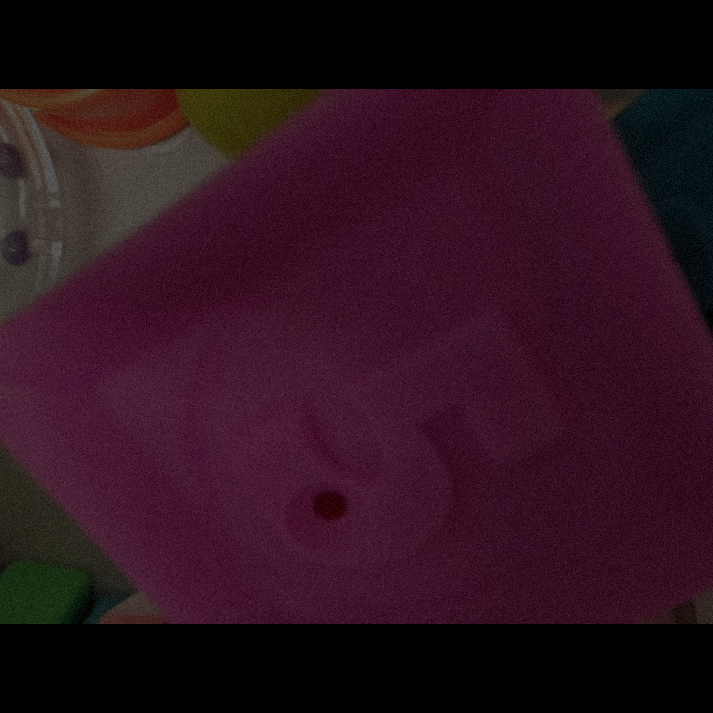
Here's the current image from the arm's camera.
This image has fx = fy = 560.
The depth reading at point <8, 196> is 122 mm.
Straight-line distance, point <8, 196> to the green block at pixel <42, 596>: 100 mm.
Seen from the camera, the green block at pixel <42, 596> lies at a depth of 147 mm.
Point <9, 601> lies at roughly 145 mm from the camera.
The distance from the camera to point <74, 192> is 121 mm.
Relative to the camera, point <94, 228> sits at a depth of 123 mm.
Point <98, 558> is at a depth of 152 mm.
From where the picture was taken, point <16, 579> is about 150 mm away.
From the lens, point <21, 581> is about 150 mm away.
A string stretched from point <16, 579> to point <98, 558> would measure 21 mm.
